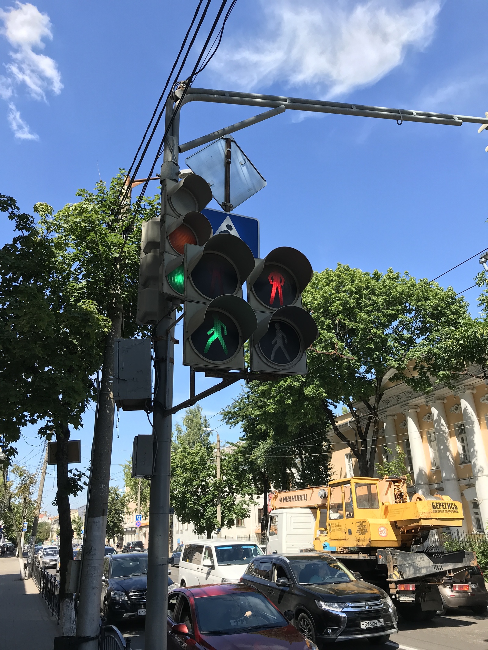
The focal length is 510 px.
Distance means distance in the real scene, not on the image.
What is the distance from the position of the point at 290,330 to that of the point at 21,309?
595cm

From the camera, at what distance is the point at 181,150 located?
16.7 ft

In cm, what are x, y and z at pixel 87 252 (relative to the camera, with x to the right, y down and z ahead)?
(-340, -157, 1113)

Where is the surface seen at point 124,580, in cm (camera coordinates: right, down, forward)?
(-312, 670, 1339)

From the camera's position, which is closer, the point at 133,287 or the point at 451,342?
the point at 133,287

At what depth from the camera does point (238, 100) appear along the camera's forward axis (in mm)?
5105

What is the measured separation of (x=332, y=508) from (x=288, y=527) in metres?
5.36

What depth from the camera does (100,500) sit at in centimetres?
899

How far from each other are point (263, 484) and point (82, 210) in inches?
1183

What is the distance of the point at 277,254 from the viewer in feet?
13.2

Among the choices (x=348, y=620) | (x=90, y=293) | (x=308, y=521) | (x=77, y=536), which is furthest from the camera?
(x=77, y=536)

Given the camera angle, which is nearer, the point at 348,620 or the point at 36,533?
the point at 348,620

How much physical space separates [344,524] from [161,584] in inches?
459

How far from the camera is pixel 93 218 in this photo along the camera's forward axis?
11.0 m

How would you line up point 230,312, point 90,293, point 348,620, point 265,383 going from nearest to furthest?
point 230,312 → point 348,620 → point 90,293 → point 265,383

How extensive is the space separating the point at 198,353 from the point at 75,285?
7.58 meters

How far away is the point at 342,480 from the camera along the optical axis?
15.0 meters

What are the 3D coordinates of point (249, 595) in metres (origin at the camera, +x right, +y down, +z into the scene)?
(0.08, 4.11, 7.75)

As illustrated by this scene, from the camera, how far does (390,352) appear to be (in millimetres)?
26547

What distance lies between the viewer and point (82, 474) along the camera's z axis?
1270 centimetres

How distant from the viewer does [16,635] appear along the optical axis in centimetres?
1155

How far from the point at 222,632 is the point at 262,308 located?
5193 millimetres

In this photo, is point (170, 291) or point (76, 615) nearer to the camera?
point (170, 291)
